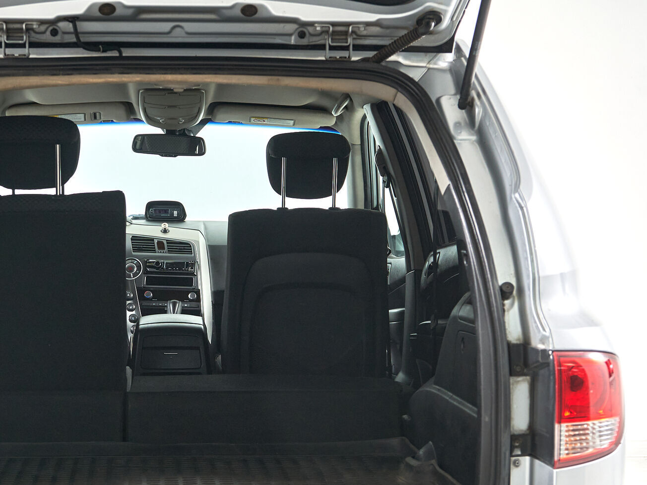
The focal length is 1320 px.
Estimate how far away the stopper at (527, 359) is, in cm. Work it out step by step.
Edges: (508, 359), (550, 359)
True size ≈ 6.7 cm
Size in pixels = 550 - 508 = 42 px
Depth = focal length · true size / size in pixels = 1320 · 6.7 / 42 = 210.6 cm
